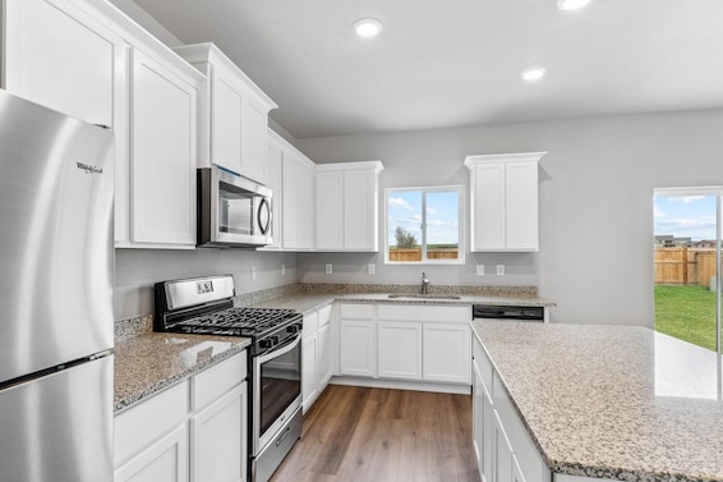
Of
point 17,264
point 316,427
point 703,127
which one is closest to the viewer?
point 17,264

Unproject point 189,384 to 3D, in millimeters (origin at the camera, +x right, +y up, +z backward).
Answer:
(-704, -585, -1514)

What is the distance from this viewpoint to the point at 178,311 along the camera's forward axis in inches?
86.4

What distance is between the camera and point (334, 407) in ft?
10.8

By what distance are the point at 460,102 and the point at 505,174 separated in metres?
0.86

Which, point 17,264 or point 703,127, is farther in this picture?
point 703,127

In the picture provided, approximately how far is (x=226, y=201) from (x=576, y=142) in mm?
3665

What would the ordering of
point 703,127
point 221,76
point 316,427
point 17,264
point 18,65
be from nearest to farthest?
point 17,264, point 18,65, point 221,76, point 316,427, point 703,127

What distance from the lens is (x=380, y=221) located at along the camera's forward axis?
14.8 ft

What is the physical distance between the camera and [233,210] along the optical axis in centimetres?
229

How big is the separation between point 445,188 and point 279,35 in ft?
8.33

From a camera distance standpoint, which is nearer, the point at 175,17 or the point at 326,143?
the point at 175,17

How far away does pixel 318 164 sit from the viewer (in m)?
4.57

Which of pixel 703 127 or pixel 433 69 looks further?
pixel 703 127

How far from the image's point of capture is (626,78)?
10.4 feet

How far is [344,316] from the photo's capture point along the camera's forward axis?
3826 mm

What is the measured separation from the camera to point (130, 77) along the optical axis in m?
1.61

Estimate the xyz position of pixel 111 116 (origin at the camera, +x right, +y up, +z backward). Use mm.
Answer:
(-1021, 506, -1514)

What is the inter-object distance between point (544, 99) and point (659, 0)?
136 cm

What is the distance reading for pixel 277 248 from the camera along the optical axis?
3236 mm

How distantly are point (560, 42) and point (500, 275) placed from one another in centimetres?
233

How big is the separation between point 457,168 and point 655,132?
194 centimetres

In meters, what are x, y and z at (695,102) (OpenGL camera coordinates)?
(3.12, 1.29, -3.72)
